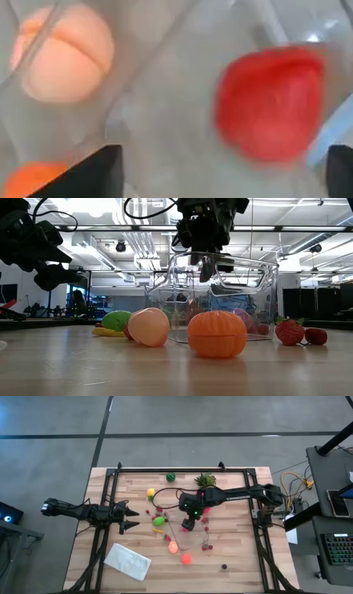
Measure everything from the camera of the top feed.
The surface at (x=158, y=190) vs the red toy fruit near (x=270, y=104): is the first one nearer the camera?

Nope

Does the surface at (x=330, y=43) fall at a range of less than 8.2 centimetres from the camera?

Nope

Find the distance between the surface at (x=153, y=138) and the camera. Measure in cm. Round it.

About 25 centimetres

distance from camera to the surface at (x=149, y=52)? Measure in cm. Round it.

About 24 centimetres

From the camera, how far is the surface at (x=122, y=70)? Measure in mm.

About 252 millimetres

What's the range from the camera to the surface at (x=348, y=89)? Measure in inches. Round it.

About 8 inches

